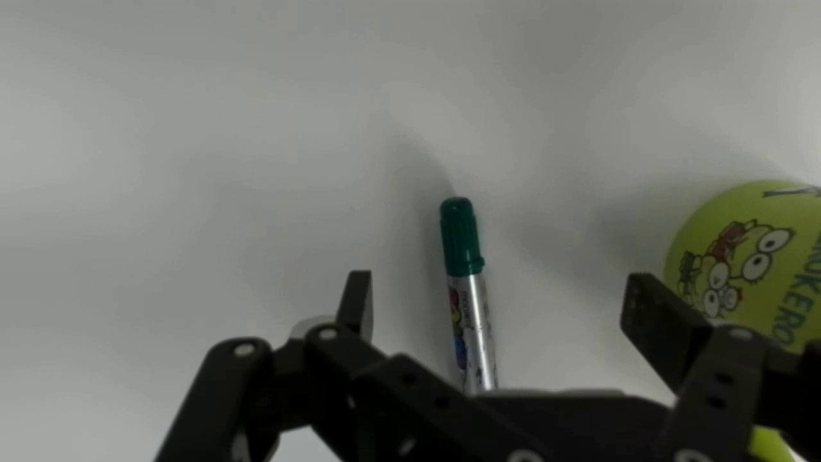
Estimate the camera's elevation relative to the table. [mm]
213
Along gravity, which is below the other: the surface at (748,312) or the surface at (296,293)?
surface at (296,293)
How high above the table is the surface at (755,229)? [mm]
39
